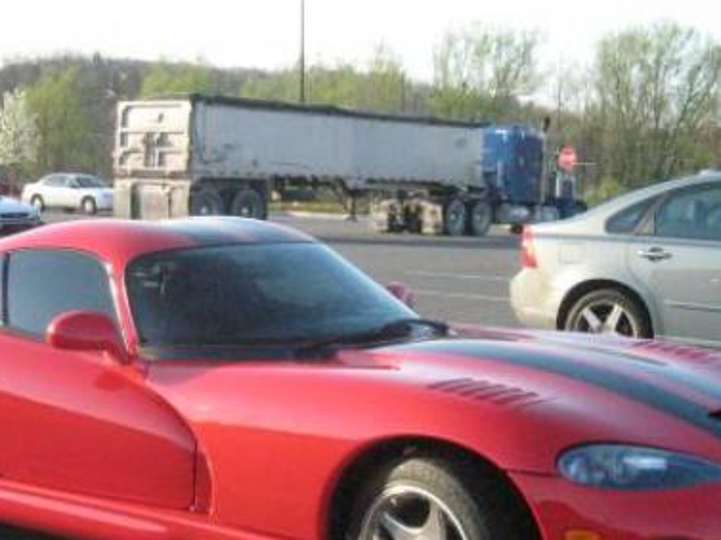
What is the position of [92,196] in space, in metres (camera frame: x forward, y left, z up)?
(45.92, 9.36, 2.57)

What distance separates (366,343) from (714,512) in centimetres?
150

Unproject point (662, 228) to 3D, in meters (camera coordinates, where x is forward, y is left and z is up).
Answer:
(9.14, -2.09, 0.28)

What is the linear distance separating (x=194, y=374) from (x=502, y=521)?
4.27ft

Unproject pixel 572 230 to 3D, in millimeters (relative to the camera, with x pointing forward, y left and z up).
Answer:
(9489, -1526, 281)

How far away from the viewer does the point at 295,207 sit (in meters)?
53.2

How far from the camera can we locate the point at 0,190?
47063mm

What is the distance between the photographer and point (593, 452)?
369 cm

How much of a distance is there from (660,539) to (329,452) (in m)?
1.04

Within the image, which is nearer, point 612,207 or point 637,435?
point 637,435

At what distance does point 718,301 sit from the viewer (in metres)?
8.73

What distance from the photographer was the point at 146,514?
446 centimetres

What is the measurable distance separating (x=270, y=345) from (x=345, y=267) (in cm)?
86

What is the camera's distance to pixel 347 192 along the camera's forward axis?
114ft

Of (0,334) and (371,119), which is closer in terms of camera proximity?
(0,334)

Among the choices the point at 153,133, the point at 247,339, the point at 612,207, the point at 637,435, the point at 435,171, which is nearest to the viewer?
the point at 637,435

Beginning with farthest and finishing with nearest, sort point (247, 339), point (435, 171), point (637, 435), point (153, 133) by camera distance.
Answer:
point (435, 171) > point (153, 133) > point (247, 339) > point (637, 435)

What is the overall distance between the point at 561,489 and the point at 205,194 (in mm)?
26168

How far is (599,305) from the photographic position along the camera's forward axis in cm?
929

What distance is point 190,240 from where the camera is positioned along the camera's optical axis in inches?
202

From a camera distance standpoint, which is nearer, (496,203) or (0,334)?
(0,334)

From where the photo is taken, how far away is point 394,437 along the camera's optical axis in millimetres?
3904

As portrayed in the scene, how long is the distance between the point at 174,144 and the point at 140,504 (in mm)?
25438
